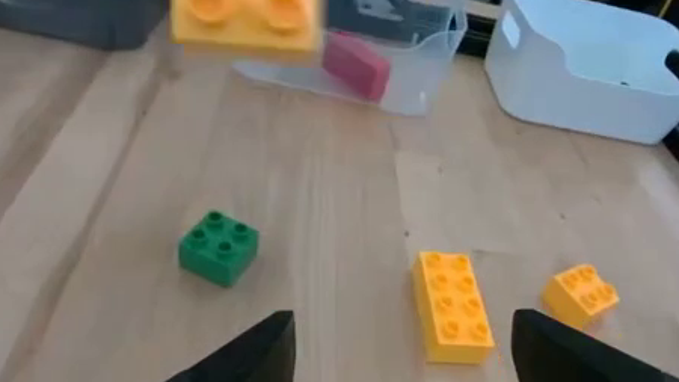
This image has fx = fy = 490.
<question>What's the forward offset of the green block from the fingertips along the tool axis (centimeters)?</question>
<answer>13.3</answer>
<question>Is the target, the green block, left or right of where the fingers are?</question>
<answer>left</answer>
